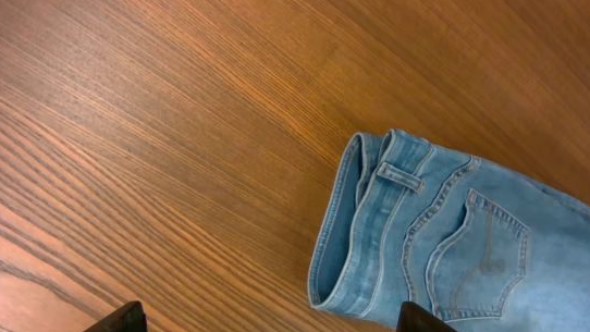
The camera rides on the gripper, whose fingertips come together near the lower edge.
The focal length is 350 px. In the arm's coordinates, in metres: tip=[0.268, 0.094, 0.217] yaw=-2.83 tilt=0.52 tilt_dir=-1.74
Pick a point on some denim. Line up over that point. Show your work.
Denim: at (452, 236)
Spot straight below the gripper: (207, 230)
Offset right in the picture ≈ 0.227 m
Offset up in the picture ≈ -0.005 m
Picture right, in the arm's axes = (cos(yaw), sin(yaw)) = (cos(-2.83), sin(-2.83)) = (-0.952, -0.307)
Picture up, in the arm's axes = (-sin(yaw), cos(yaw)) = (0.307, -0.952)
Move = offset right * picture right + offset up * picture up = 0.227 * (-0.952, -0.307) + (-0.005) * (0.307, -0.952) = (-0.218, -0.065) m
Goal = tip + move = (0.268, 0.094) + (-0.218, -0.065) = (0.050, 0.029) m
Length of the move = sqrt((-0.218)^2 + (-0.065)^2) = 0.227 m
Lined up already (within 0.02 m)? 0.227 >= 0.02, so no
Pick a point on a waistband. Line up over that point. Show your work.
Waistband: at (381, 161)
Spot straight below the gripper: (207, 230)
Offset right in the picture ≈ 0.143 m
Offset up in the picture ≈ 0.063 m
Picture right, in the arm's axes = (cos(yaw), sin(yaw)) = (cos(-2.83), sin(-2.83)) = (-0.952, -0.307)
Picture up, in the arm's axes = (-sin(yaw), cos(yaw)) = (0.307, -0.952)
Move = offset right * picture right + offset up * picture up = 0.143 * (-0.952, -0.307) + 0.063 * (0.307, -0.952) = (-0.117, -0.104) m
Goal = tip + move = (0.268, 0.094) + (-0.117, -0.104) = (0.151, -0.010) m
Length of the move = sqrt((-0.117)^2 + (-0.104)^2) = 0.157 m
Lined up already (within 0.02 m)? 0.157 >= 0.02, so no
